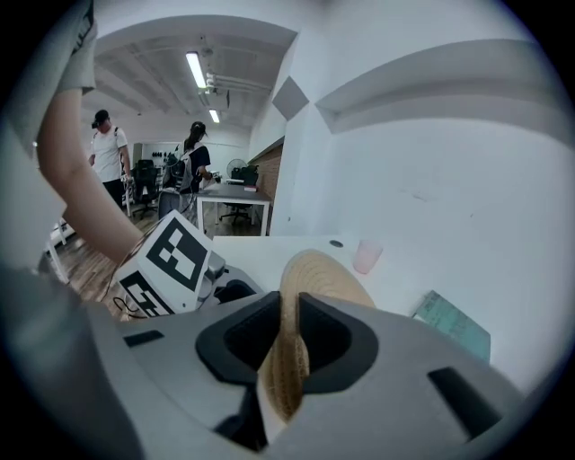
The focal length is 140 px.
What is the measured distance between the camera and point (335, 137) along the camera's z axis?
27.81 inches

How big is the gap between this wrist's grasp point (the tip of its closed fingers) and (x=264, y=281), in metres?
0.236

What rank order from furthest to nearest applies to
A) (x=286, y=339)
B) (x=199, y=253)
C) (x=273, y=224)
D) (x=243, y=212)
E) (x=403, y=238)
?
(x=243, y=212) > (x=273, y=224) > (x=403, y=238) > (x=199, y=253) > (x=286, y=339)

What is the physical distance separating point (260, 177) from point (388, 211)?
9.475 feet

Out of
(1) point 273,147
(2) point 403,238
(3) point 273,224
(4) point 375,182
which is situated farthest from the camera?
(1) point 273,147

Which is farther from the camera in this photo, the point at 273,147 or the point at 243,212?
the point at 243,212

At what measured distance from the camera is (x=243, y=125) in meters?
4.470

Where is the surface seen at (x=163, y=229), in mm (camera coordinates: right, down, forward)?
(-106, 4, 91)

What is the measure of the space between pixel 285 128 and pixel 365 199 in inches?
46.85

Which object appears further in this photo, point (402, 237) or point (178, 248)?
point (402, 237)

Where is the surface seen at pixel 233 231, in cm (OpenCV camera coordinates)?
(-98.3, 10.7, 229.5)

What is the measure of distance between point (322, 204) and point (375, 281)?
57.7cm

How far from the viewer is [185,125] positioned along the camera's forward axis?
351.0cm

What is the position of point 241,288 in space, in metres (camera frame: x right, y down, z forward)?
(-0.070, 0.094, 0.184)

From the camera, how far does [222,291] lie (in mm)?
162

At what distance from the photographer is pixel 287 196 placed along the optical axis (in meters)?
0.904

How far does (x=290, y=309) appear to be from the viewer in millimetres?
105

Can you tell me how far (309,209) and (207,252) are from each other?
794mm

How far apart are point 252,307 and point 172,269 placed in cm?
7.3

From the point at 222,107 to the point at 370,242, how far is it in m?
5.273

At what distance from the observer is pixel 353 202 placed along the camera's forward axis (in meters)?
0.612

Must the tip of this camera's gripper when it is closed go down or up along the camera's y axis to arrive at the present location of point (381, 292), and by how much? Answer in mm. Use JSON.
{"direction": "down", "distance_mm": 144}

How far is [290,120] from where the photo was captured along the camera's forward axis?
907 millimetres

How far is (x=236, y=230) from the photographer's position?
2.339 m

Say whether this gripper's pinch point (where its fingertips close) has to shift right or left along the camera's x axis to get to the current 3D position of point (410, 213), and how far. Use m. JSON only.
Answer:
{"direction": "right", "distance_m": 0.420}

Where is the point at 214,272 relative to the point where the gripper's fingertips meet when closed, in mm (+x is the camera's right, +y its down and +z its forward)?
(-74, -1, 26)
